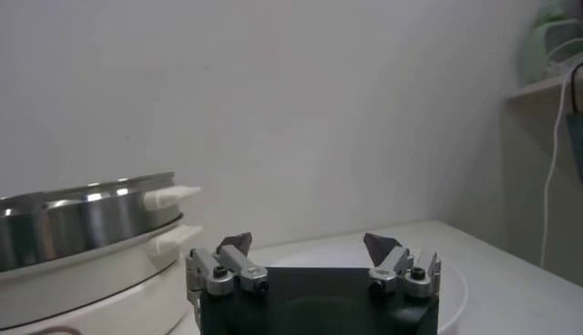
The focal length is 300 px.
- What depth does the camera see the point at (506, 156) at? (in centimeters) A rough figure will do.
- approx. 75 centimeters
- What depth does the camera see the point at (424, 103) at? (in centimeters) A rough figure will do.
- approx. 74 centimeters
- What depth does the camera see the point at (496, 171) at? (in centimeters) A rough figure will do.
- approx. 76 centimeters
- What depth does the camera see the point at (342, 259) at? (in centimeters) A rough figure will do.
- approx. 58 centimeters
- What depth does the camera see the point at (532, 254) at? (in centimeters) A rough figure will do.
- approx. 77 centimeters
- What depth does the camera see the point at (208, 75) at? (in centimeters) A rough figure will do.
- approx. 73 centimeters
